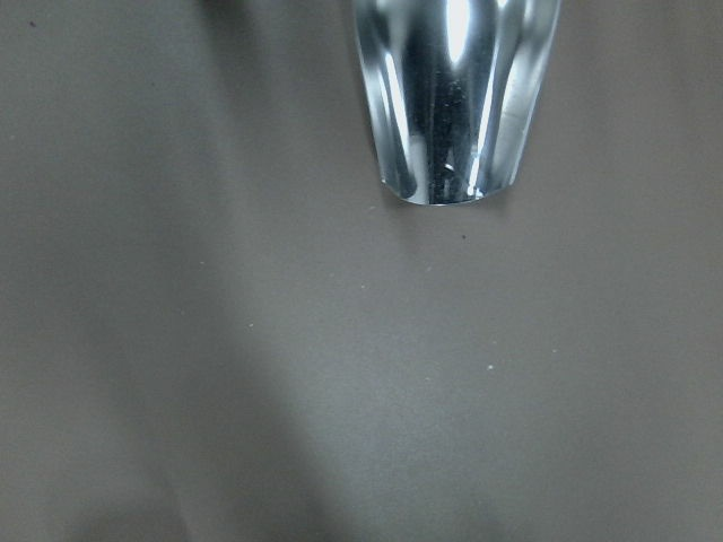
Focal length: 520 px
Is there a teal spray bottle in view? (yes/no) no
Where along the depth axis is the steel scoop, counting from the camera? 264 mm
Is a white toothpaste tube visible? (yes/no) no
